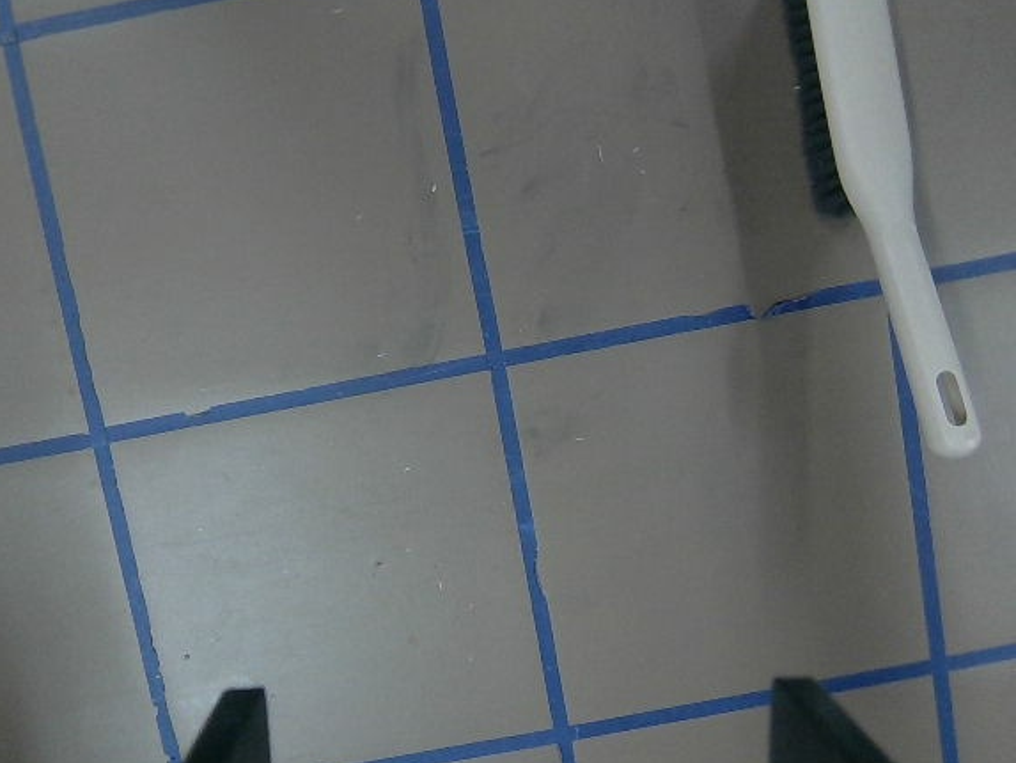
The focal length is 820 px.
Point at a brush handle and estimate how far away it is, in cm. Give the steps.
Position in the image: (947, 416)
Opposite edges: (894, 223), (958, 456)
Size in pixels = sqrt((958 - 894)**2 + (456 - 223)**2) = 242 px
Actual size ~ 12.3 cm
Distance from the camera = focal length * actual size / size in pixels = 820 * 12.3 / 242 = 41.7 cm
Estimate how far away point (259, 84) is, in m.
0.47
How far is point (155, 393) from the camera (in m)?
0.49
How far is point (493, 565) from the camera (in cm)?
50.4
